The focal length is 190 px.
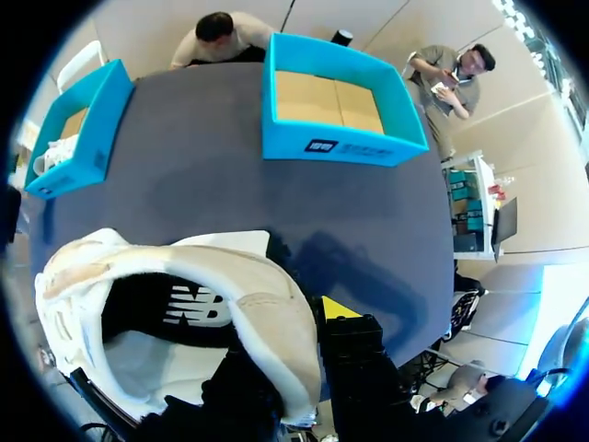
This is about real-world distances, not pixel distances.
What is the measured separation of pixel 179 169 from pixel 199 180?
5.6 centimetres

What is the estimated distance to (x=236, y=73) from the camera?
0.379 m

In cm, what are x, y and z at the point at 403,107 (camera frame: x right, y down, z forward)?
(26.7, -33.2, 41.6)

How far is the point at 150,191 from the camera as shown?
301 mm

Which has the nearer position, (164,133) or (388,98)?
(164,133)

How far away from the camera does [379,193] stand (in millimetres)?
481

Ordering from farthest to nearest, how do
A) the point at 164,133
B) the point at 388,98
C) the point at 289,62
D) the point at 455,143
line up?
the point at 455,143 > the point at 388,98 > the point at 289,62 > the point at 164,133

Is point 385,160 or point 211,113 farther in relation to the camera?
point 385,160

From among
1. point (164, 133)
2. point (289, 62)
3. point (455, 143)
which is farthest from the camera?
point (455, 143)

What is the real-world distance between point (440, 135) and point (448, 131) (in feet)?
2.360

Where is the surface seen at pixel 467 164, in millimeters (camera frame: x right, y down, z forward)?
(1365, -531, 1176)

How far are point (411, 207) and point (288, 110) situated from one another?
44.0 cm

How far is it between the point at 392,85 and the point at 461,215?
1297 mm

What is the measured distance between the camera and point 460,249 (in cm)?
116.2

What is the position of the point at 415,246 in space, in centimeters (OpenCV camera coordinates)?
(32.2, 5.9, 51.4)

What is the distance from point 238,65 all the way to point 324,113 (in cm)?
29.5

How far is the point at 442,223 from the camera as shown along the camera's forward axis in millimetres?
577

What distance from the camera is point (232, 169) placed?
365 mm

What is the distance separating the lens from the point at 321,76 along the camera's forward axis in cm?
45.5

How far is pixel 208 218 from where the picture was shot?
342mm

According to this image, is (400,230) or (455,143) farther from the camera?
(455,143)

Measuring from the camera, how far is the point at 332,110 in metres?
0.455

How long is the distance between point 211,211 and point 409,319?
1.999 feet
